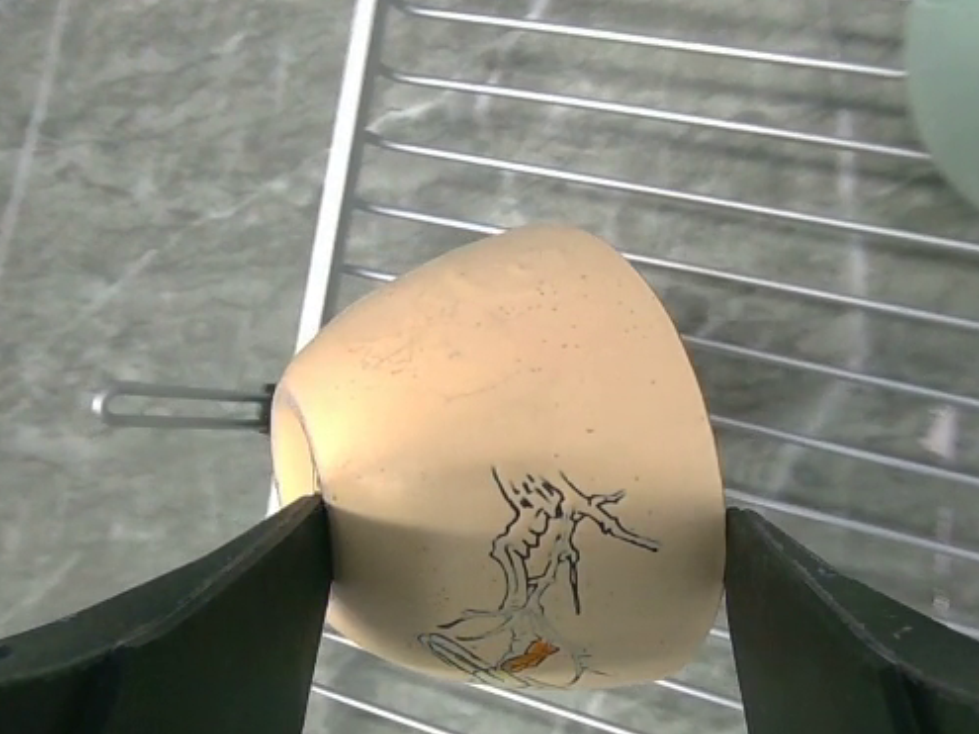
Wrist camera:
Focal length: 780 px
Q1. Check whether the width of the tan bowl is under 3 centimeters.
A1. No.

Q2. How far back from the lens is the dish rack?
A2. 28.2 centimeters.

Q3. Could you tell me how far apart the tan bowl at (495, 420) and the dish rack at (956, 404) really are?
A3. 21.1 centimeters.

